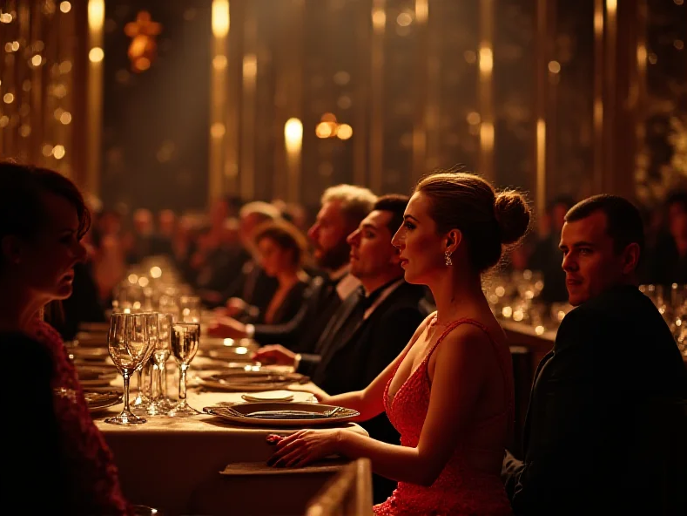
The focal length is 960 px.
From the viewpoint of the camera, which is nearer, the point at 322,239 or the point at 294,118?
the point at 322,239

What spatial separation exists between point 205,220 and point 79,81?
292 cm

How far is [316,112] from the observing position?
14.7m

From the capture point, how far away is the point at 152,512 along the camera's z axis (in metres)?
1.90

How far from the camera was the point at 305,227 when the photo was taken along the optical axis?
10.7 metres

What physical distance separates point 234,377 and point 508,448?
103cm

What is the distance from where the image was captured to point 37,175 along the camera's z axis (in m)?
1.60

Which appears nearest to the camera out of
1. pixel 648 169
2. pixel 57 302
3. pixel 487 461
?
pixel 487 461

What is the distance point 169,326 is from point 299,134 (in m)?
12.3

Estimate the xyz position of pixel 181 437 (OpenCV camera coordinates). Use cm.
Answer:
(-35, 39, 210)

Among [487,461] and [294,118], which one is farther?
[294,118]

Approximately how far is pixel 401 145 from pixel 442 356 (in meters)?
12.8

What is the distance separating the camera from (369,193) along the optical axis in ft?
14.8

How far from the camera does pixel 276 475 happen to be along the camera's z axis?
6.26ft

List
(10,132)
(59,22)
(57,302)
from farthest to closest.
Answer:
(59,22), (10,132), (57,302)

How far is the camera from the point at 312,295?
5039 millimetres

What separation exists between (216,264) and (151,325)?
8.22 meters

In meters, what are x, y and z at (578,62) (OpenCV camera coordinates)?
(2.99, -2.49, 12.25)

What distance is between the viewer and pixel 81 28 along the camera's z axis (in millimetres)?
12253

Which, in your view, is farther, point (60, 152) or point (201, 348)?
point (60, 152)

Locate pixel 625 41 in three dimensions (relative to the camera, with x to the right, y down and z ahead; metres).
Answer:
(2.93, -2.25, 9.99)

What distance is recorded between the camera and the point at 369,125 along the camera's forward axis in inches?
581

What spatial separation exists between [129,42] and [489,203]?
13.5 meters
